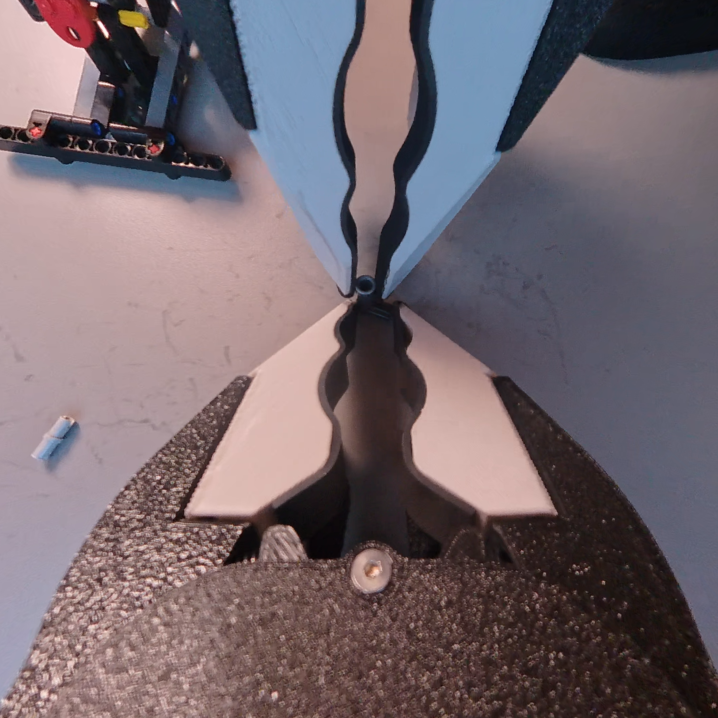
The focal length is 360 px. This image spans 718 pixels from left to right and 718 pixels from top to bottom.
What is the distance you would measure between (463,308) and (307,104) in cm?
10.0

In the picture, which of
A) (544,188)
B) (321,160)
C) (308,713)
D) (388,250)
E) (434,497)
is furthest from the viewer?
(544,188)

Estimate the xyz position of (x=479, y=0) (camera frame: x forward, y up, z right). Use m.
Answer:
(0.066, 0.071, 0.024)

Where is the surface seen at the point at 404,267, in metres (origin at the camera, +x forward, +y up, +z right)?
(0.121, 0.032, 0.017)

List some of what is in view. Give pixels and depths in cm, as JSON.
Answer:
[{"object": "small black pin", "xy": [365, 286], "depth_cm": 13.8}, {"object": "table", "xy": [600, 289], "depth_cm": 15.3}]

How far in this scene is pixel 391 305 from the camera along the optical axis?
14.8cm

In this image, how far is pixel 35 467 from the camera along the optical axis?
14.4 cm

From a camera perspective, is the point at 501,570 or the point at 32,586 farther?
the point at 32,586

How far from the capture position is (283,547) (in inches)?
2.37

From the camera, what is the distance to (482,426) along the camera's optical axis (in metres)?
0.080

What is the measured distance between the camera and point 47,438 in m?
0.141

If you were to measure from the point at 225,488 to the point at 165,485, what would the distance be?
0.011 meters

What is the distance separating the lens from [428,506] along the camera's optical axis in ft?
0.239

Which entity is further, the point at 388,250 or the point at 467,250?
the point at 467,250

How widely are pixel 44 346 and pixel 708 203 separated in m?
0.306

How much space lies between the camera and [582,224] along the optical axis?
15.9 centimetres

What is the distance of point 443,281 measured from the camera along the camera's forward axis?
155 mm

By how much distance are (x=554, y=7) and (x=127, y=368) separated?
0.173 meters
